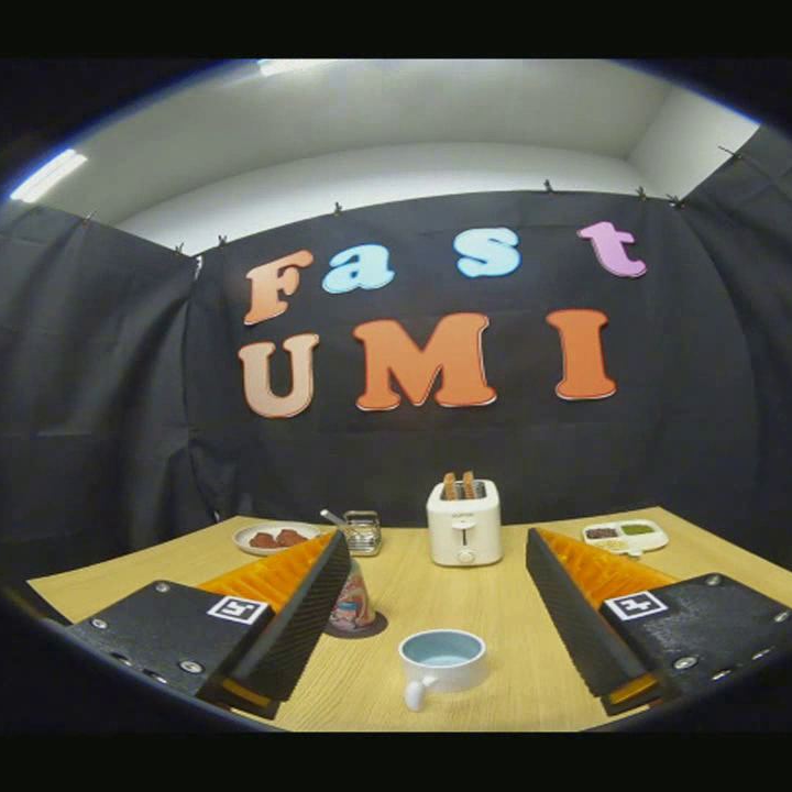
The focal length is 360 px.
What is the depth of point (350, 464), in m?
1.10
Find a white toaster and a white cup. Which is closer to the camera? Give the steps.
White toaster: pixel (463, 520), depth ≈ 61.2 cm
White cup: pixel (443, 652), depth ≈ 33.1 cm
Comparison: 33.1 < 61.2
Answer: white cup
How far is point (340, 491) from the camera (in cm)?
111.4
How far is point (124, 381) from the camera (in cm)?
104.7
